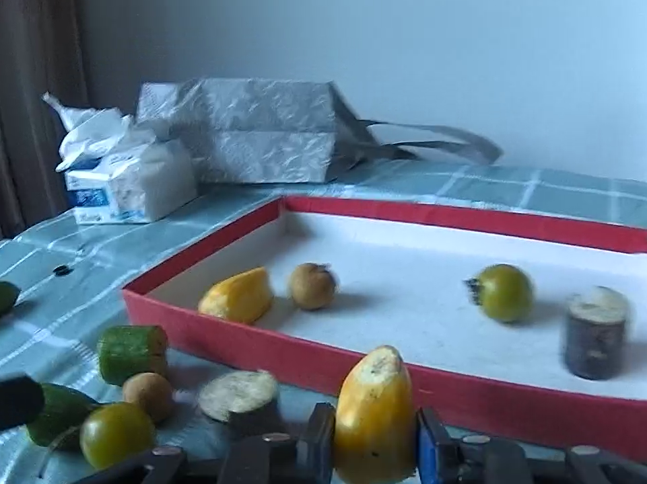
Query: If a flashlight at the dark cut stub were aimed straight at the brown longan, which way across the photo would its beam point, left or right?
Result: left
Query: Turn this picture through a half turn: is the dark cut stub then on the left or right of it?
Result: left
Query: Explaining to a person looking back at the camera: is the brown longan on their right or left relative to the green tomato seen at x=503, y=292?
Result: right
Query: Swinging the camera to the left, is the green tomato seen at x=503, y=292 lost from view later or earlier than the middle of the current shot?
Result: earlier
